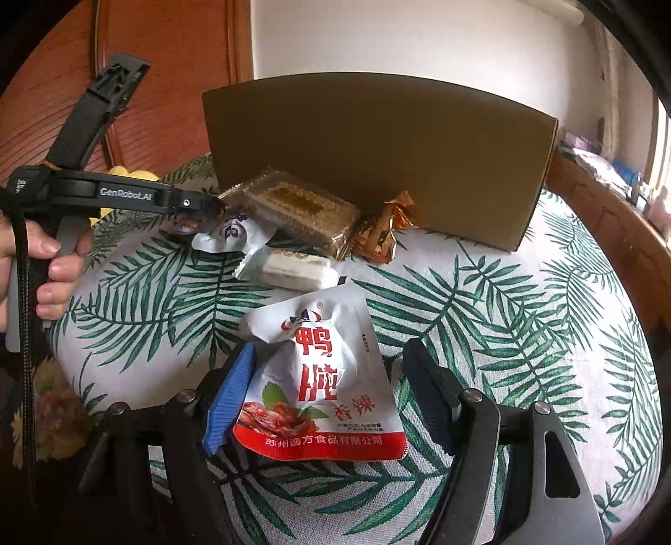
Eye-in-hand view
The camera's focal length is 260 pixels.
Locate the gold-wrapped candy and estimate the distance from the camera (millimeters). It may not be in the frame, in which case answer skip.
(x=382, y=231), 169 mm

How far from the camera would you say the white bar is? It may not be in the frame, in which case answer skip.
151 mm

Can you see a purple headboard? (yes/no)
no

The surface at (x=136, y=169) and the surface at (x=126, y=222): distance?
658 mm

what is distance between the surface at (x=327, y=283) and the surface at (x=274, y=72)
2302 mm

